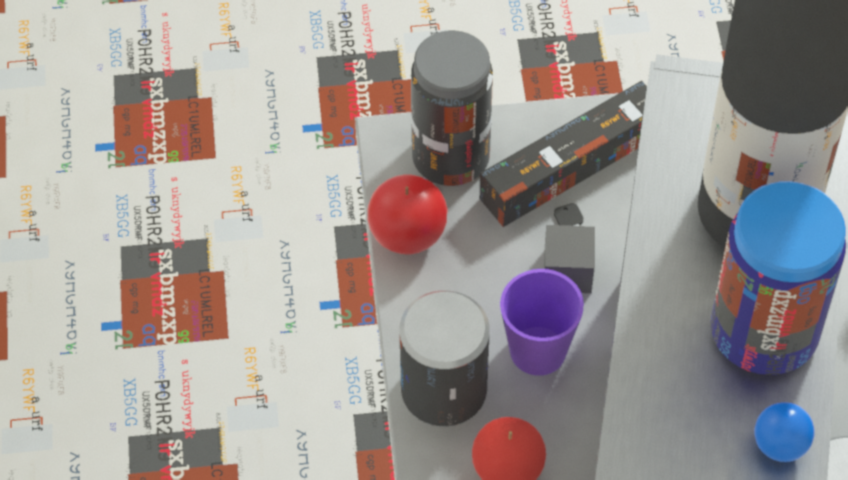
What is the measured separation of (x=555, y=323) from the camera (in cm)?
188.7

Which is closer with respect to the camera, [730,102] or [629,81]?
[730,102]

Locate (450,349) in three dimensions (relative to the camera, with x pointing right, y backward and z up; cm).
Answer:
(2.1, -176.6, -8.9)

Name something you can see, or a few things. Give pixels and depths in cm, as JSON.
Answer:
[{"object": "block", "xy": [571, 253], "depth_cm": 189.4}, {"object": "jar", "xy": [451, 107], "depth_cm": 187.4}]

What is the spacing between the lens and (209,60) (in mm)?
3128

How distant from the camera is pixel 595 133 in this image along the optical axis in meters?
1.96

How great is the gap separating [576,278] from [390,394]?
0.19m

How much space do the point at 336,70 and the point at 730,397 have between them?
168.8 centimetres

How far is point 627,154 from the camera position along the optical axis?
2000mm

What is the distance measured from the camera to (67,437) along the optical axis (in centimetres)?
280.4

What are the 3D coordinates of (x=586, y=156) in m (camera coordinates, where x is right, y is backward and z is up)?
(0.146, -1.954, 0.075)

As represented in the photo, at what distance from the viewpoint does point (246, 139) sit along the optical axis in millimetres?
3053

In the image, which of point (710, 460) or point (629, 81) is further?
point (629, 81)

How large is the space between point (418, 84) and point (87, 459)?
3.554ft

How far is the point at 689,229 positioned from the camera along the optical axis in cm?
157.5

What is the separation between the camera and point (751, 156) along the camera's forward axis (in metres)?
1.46

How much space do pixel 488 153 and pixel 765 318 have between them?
57.3 cm

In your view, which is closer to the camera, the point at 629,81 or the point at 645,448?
the point at 645,448
